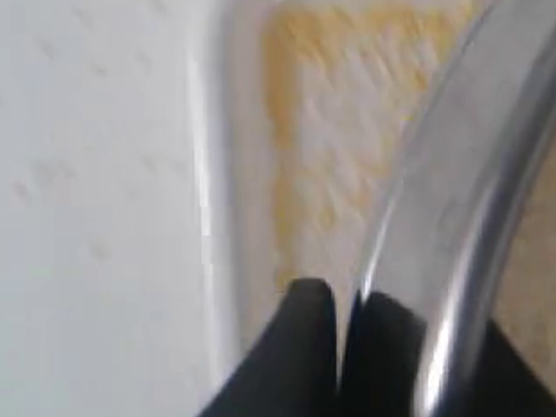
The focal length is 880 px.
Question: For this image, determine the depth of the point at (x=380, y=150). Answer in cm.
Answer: around 22.7 centimeters

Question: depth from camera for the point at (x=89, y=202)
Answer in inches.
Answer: around 8.5 inches

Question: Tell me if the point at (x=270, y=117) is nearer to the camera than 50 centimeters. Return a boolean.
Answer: true

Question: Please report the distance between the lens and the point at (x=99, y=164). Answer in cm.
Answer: around 21.4 centimeters

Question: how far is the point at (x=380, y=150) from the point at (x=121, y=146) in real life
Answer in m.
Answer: around 0.064 meters

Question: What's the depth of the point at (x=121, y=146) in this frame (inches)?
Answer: around 8.4 inches

